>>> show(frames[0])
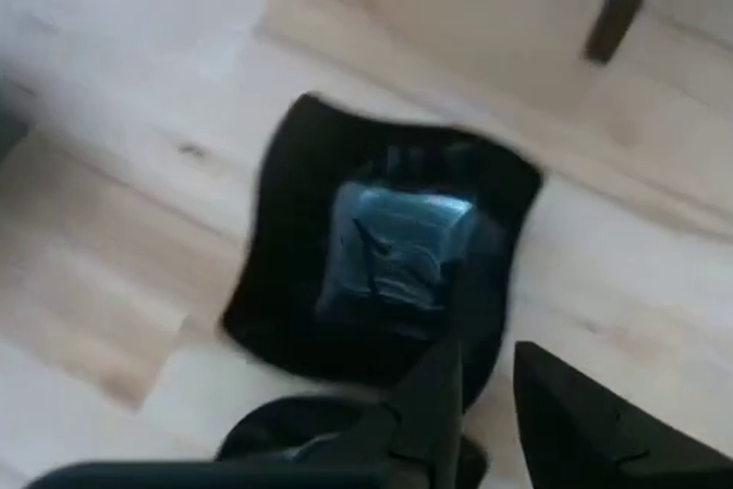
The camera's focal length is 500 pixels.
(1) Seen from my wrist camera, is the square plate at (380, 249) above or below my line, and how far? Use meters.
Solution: up by 0.002 metres
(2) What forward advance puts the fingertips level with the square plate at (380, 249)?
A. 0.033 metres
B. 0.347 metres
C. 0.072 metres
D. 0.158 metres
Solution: C
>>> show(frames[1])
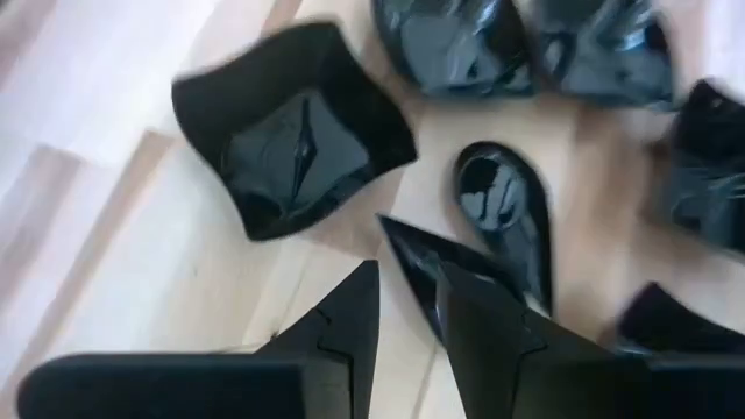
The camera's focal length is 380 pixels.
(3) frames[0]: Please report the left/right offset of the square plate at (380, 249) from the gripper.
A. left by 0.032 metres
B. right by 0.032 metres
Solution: A
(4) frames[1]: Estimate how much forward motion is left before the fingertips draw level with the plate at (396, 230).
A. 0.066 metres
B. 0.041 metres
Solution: A
